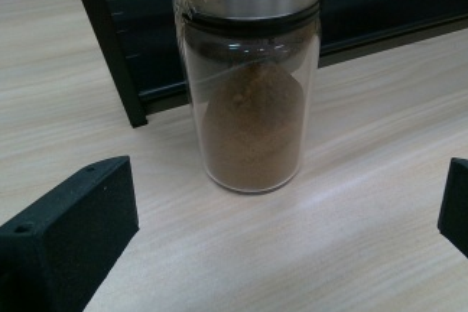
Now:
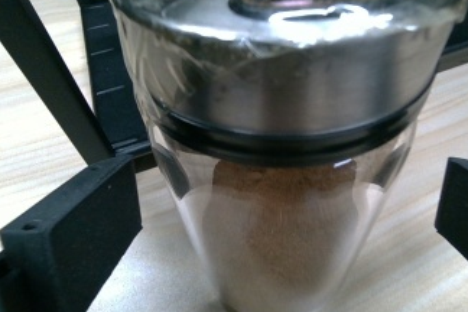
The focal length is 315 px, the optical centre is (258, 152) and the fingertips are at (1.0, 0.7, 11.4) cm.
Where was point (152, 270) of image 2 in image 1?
[166, 169]
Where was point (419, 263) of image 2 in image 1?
[350, 164]
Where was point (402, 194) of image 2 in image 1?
[343, 125]
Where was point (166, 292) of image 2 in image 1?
[177, 182]
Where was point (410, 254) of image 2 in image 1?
[346, 159]
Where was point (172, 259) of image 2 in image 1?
[180, 163]
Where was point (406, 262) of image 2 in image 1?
[342, 164]
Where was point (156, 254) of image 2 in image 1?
[170, 161]
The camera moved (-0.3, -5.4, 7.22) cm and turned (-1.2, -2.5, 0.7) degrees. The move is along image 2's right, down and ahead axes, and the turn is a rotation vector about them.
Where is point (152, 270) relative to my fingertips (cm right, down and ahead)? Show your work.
Match in image 1: (166, 169)
Lens distortion: small
Corrected for the turn = (166, 169) rotated by (1.2, 2.5, -0.7) degrees = (181, 163)
Disparity in y = 163 - 270 = -107 px
Pixels from centre = 163 - 152 = 11 px
Depth = (focal length × move down - pixels from centre × move ahead) / disparity = (315 × (-5.4) - 11 × 7.22) / (-107) = (-1701 - 79.42) / (-107) = -1780.42 / (-107) = 16.6 cm
Right of the camera = (x - centre x) × depth / focal length = (152 - 258) × 16.6 / 315 = -5.6 cm
Down from the camera = (y - centre y) × depth / focal length = (270 - 152) × 16.6 / 315 = 6.2 cm
Offset = (right, down, depth) - fingertips = (-5.6, 6.2, 16.6) - (1.0, 0.7, 11.4) = (-6.6, 5.5, 5.2) cm
Is that point where the fingertips would close? no
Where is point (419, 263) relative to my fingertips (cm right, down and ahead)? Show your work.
Match in image 1: (350, 164)
Lens distortion: small
Corrected for the turn = (350, 164) rotated by (1.2, 2.5, -0.7) degrees = (365, 156)
Disparity in y = 156 - 263 = -107 px
Pixels from centre = 156 - 152 = 4 px
Depth = (focal length × move down - pixels from centre × move ahead) / disparity = (315 × (-5.4) - 4 × 7.22) / (-107) = (-1701 - 28.88) / (-107) = -1729.88 / (-107) = 16.2 cm
Right of the camera ≈ 8.4 cm
Down from the camera ≈ 5.8 cm
Offset = (right, down, depth) - fingertips = (8.4, 5.8, 16.2) - (1.0, 0.7, 11.4) = (7.4, 5.1, 4.8) cm
Is that point where the fingertips would close? no
